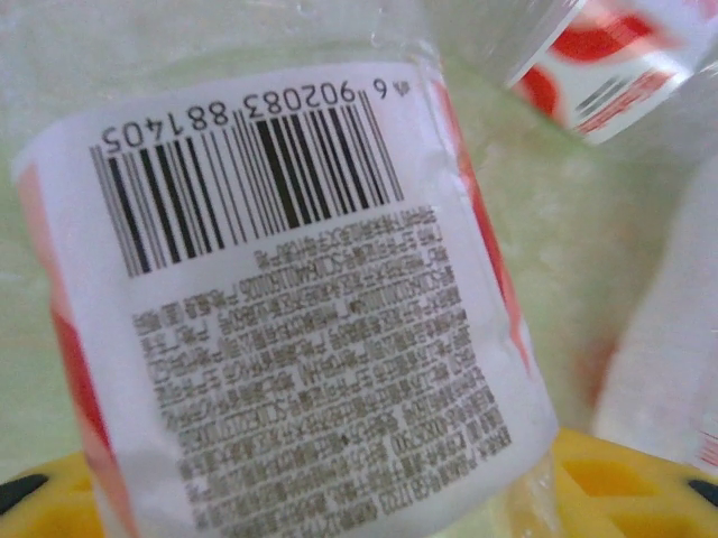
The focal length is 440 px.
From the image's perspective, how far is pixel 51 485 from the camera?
0.062 meters

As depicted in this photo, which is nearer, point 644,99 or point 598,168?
point 644,99

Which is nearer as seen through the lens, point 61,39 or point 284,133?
point 284,133

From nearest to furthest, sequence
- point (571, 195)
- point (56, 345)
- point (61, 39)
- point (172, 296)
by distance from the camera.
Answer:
point (172, 296) < point (56, 345) < point (61, 39) < point (571, 195)

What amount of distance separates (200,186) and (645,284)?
0.683 feet

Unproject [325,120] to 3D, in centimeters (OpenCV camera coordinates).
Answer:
(-0.5, -2.1, 6.3)

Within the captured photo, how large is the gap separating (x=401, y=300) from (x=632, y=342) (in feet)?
0.471

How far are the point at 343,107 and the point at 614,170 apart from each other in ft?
0.637

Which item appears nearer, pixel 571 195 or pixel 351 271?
pixel 351 271

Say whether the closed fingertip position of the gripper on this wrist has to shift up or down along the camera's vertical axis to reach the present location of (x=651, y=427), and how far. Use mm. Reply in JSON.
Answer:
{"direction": "down", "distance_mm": 22}

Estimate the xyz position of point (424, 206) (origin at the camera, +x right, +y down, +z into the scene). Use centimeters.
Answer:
(1.0, -0.9, 6.7)

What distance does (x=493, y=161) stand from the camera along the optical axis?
0.641 ft

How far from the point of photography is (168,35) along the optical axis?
17.2 cm

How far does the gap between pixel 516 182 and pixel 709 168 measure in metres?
0.074

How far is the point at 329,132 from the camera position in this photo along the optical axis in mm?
63

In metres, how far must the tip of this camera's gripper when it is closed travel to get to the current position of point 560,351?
0.119

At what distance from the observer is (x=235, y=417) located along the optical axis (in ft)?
0.179

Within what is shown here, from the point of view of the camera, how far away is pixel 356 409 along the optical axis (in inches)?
2.29

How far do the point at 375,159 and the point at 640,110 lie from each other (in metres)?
0.155

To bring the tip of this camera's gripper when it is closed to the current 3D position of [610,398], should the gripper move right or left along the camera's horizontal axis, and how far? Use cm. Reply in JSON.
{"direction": "right", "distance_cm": 9.0}

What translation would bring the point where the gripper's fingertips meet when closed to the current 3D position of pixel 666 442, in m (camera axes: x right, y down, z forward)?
(0.096, 0.025, 0.043)

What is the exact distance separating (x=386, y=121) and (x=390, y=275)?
23 millimetres

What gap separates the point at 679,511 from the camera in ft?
0.183

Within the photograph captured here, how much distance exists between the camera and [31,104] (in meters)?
0.153

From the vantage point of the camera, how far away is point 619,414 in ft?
0.498

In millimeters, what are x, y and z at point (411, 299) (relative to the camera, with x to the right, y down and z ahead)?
(7, 4, 63)

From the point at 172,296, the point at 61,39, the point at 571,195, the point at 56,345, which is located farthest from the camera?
the point at 571,195
